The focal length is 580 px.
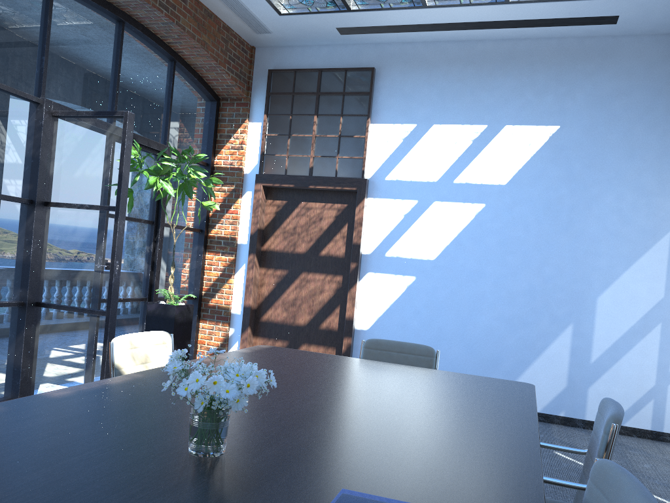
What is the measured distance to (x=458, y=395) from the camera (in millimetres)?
2920

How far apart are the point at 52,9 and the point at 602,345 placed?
5888 mm

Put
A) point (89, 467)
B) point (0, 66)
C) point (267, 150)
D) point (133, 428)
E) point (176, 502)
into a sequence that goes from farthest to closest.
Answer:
point (267, 150) → point (0, 66) → point (133, 428) → point (89, 467) → point (176, 502)

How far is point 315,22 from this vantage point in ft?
20.5

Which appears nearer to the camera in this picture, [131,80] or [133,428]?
[133,428]

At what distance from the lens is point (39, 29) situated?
4.68 m

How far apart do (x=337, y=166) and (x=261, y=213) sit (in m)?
1.10

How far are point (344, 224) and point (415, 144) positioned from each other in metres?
1.22

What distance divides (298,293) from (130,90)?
2.86 metres

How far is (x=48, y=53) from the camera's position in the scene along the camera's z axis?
15.5 feet

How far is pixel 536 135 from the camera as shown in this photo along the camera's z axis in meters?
6.10

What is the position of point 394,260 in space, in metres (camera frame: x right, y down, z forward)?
(0.68, -0.15, 6.55)

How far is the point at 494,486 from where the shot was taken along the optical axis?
5.42ft

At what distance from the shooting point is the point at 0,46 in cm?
436

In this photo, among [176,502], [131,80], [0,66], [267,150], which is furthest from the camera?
[267,150]

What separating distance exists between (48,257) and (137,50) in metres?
2.36

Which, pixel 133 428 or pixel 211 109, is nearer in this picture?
pixel 133 428

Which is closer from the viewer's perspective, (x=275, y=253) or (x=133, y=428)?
(x=133, y=428)

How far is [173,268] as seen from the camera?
5806 mm

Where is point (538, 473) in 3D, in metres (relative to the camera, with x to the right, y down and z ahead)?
(0.63, 0.62, 1.80)

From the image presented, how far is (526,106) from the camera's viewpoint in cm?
614

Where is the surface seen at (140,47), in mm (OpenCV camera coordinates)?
(-1964, -2290, 5850)

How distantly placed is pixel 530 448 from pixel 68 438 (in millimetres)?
1540
